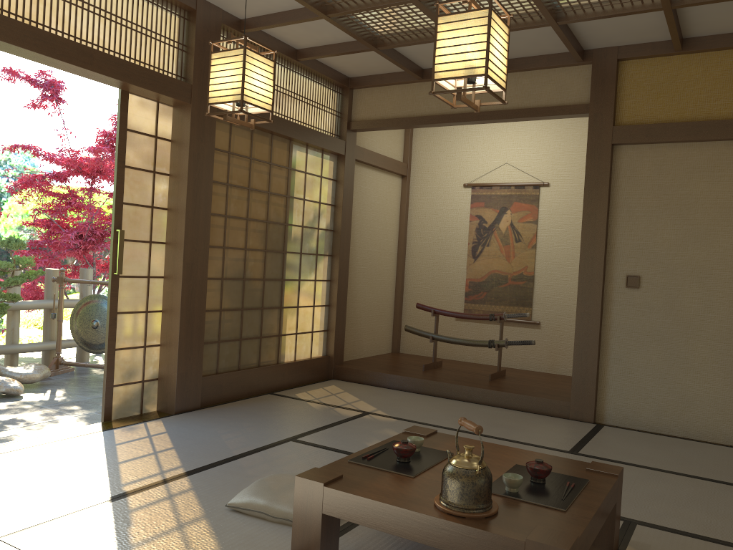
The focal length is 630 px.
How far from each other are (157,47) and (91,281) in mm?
2795

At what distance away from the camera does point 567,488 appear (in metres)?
2.40

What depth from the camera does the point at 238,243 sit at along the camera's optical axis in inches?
204

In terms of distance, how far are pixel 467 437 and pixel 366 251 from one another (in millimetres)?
2946

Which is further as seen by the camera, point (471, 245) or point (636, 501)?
point (471, 245)

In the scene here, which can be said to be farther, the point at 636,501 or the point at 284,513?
the point at 636,501

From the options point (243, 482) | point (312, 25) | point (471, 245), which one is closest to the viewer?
point (243, 482)

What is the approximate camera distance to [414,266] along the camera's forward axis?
24.5 ft

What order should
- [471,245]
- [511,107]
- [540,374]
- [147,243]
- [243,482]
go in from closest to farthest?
[243,482] → [147,243] → [511,107] → [540,374] → [471,245]

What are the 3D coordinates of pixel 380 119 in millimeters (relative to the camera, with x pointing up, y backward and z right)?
(1515, -6178, 136)

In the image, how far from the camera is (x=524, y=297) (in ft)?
22.3

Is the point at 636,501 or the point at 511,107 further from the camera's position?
the point at 511,107

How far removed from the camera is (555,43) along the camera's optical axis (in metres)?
5.03

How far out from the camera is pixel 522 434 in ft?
15.0

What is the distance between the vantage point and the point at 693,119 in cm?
480

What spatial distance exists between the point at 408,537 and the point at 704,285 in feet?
11.9

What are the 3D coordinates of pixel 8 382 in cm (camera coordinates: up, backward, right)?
(-88, -519, -293)

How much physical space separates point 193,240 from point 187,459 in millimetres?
1686

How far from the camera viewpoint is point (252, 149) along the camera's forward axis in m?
5.24

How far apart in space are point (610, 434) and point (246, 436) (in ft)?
8.73

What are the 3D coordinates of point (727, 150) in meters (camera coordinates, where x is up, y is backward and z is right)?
(0.92, -4.68, 2.66)

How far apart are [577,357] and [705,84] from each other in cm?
228

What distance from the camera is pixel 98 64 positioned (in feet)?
12.7
